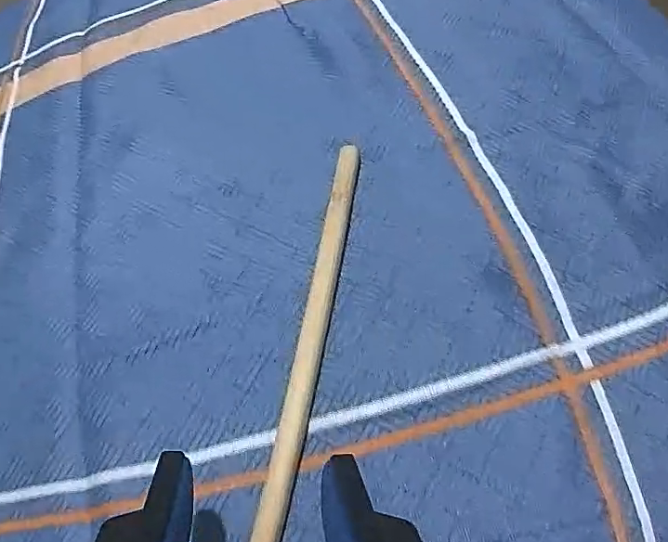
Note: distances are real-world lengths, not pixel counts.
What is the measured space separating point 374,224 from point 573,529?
10.5 cm

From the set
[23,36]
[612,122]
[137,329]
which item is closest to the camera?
[137,329]

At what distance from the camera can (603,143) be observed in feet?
0.607

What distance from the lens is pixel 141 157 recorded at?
0.208m

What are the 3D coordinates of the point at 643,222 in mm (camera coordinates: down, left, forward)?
(-18, -101, 166)

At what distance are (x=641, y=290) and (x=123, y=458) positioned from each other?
0.158 meters

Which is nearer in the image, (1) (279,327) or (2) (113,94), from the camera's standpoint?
(1) (279,327)

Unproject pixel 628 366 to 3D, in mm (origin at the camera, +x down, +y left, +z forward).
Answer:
(24, -83, 142)

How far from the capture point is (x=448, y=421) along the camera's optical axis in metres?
0.141

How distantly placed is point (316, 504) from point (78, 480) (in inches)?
2.70

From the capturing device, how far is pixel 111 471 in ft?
0.469

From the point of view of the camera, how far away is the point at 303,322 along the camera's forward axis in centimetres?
16.0

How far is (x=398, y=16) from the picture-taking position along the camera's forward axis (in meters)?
0.236

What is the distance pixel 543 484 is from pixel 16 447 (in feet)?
0.497

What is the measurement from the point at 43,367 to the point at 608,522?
171 mm

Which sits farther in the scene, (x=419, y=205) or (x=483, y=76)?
(x=483, y=76)

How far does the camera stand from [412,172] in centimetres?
18.6

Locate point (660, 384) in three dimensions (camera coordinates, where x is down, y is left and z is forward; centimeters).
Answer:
(2.9, -9.2, 13.8)

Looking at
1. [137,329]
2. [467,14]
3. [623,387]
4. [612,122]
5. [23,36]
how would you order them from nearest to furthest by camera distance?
1. [623,387]
2. [137,329]
3. [612,122]
4. [467,14]
5. [23,36]

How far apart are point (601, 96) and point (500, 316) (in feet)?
0.353

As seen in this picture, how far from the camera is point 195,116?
0.216 metres

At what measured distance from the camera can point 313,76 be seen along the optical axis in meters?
0.219
